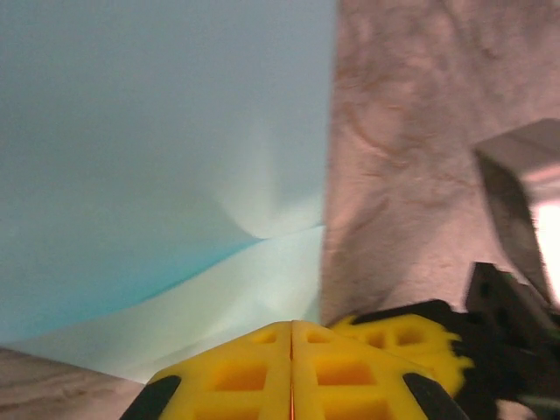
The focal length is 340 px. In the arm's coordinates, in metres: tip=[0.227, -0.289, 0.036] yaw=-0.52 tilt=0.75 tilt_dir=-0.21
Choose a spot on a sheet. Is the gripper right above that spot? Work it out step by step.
Sheet: pixel (157, 130)
Where the gripper would land: (239, 305)
Error right in the image: about -0.021 m
Error up in the image: about 0.055 m
Image right, in the arm's axes = (cos(yaw), sin(yaw)) = (cos(-0.52), sin(-0.52)) = (0.868, -0.497)
Image up, in the arm's axes = (-sin(yaw), cos(yaw)) = (0.497, 0.868)
Move = error right * image right + error up * image up = -0.021 * (0.868, -0.497) + 0.055 * (0.497, 0.868) = (0.009, 0.058) m
Target = tip + move = (0.227, -0.289) + (0.009, 0.058) = (0.236, -0.231) m
Length of the move = sqrt(0.009^2 + 0.058^2) = 0.059 m
Lined up (within 0.02 m)? 0.059 >= 0.02, so no
